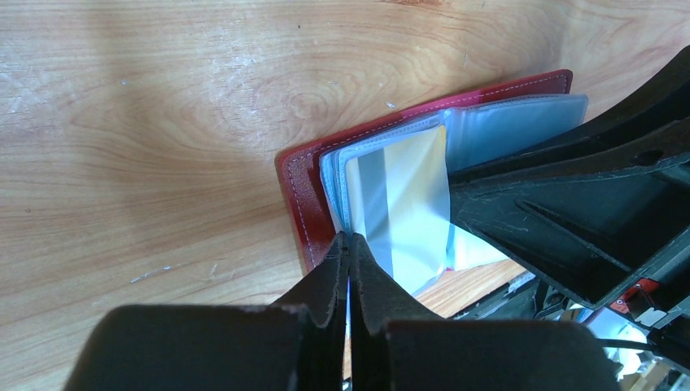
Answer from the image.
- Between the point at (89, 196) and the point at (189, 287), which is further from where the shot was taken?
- the point at (189, 287)
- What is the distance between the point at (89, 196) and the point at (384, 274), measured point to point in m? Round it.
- 0.09m
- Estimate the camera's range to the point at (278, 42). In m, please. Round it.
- 0.11m
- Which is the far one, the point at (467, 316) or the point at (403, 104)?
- the point at (467, 316)
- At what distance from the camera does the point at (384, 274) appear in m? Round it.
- 0.10m
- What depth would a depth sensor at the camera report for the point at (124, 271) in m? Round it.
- 0.12m
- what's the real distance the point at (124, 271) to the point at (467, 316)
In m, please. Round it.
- 0.23m
